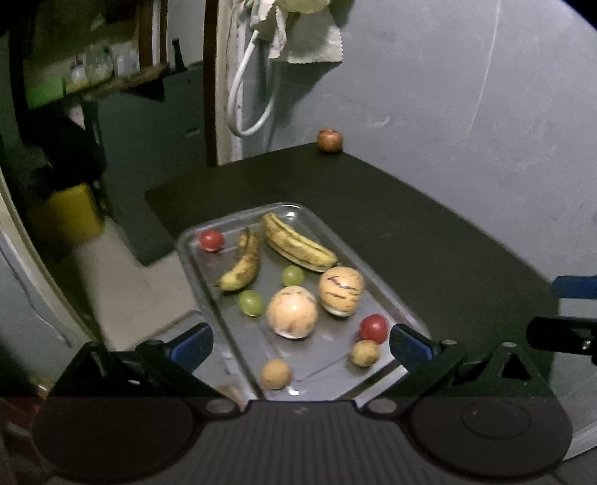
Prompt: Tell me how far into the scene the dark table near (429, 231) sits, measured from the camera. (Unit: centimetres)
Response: 44.7 cm

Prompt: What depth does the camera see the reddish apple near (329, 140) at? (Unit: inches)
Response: 24.0 in

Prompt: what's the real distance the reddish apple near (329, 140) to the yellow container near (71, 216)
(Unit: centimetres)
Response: 148.5 cm

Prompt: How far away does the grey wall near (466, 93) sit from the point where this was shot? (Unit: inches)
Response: 15.1 in

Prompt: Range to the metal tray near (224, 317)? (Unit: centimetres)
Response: 28.4 cm

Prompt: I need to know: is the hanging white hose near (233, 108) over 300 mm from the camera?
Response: yes

